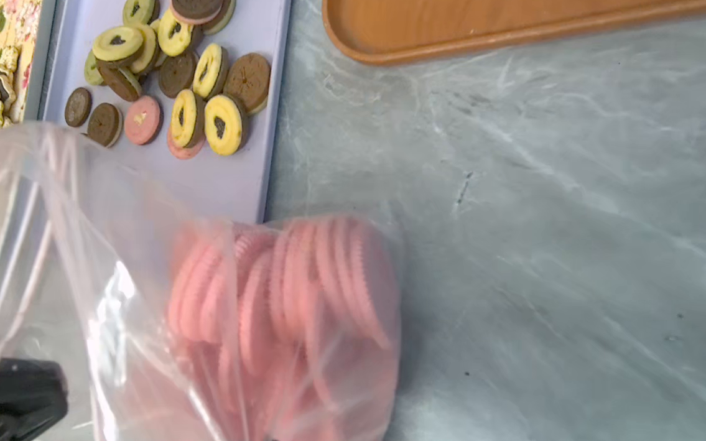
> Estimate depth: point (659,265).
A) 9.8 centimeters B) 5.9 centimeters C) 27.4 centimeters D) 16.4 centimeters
D
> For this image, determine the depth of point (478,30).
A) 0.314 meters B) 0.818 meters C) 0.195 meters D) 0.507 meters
C
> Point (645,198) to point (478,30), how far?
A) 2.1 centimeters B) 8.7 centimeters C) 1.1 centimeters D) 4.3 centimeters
B
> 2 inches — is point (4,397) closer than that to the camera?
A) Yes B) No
B
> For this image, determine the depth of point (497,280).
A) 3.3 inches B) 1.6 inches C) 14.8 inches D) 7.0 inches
D
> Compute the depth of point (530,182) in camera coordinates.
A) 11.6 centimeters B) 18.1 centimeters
B
